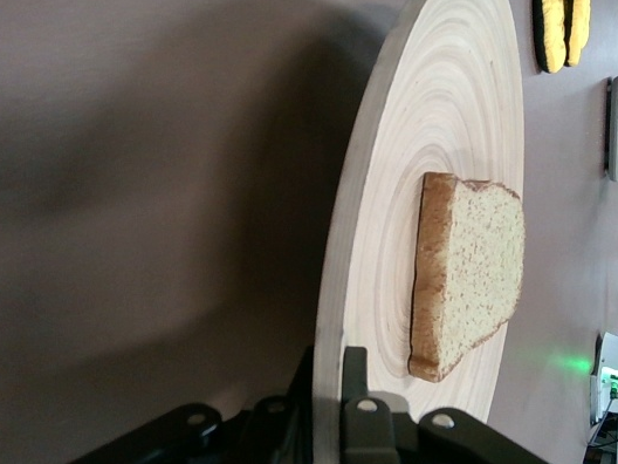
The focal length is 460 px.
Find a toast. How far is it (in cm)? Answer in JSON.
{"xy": [469, 273], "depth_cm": 26.5}
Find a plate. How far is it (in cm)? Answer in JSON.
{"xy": [452, 86], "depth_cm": 23.7}
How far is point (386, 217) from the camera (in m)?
0.209
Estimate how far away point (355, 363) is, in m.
0.144
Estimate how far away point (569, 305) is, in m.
0.789
